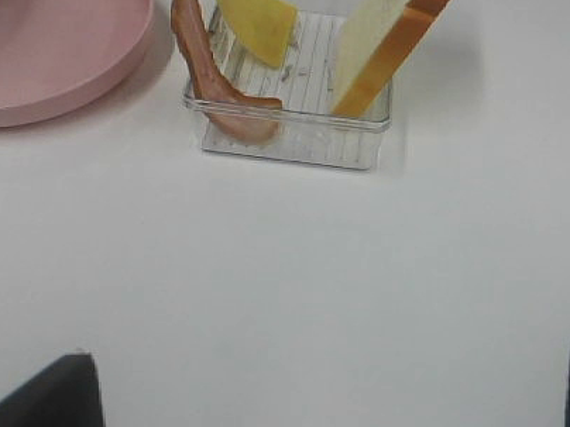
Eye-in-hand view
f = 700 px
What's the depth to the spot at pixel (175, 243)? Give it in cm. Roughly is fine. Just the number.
43
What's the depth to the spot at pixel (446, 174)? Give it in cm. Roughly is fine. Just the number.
47
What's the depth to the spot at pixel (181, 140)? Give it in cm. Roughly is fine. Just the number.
49
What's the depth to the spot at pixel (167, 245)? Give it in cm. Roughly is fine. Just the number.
43
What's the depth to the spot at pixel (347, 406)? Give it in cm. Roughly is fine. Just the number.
37
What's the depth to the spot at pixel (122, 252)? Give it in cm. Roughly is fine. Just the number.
43
